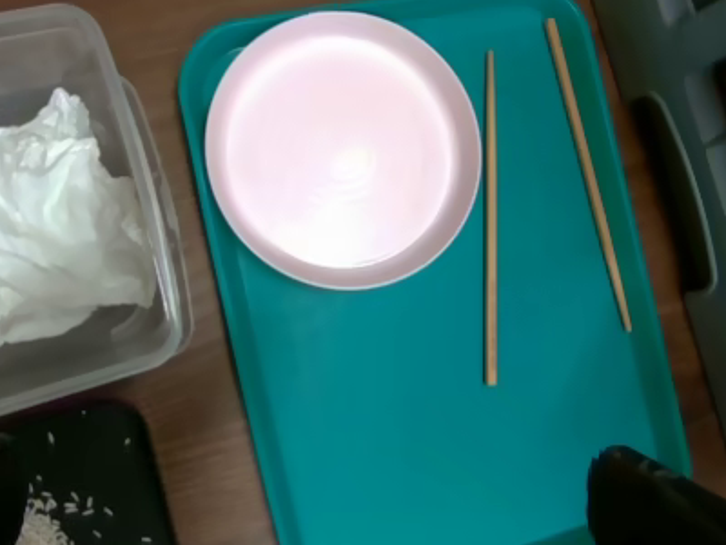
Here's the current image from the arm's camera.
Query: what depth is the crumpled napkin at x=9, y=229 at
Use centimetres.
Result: About 32.2 centimetres
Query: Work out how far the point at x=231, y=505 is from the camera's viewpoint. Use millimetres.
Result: About 385 millimetres
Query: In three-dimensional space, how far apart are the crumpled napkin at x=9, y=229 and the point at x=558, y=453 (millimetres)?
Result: About 397 millimetres
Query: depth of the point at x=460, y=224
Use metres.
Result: About 0.413 metres
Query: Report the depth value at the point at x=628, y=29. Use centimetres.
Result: About 45.1 centimetres
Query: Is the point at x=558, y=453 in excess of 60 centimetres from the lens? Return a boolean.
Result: False
